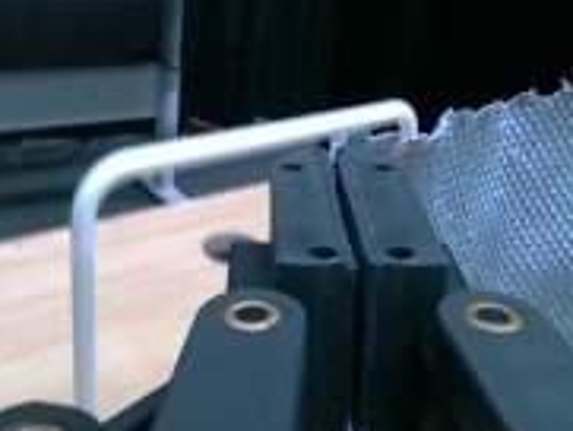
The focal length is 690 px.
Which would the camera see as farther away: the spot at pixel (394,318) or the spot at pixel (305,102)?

the spot at pixel (305,102)

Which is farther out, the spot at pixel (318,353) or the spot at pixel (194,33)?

the spot at pixel (194,33)

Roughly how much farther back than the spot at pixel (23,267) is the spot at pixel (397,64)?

1080 mm

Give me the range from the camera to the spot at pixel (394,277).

80 mm

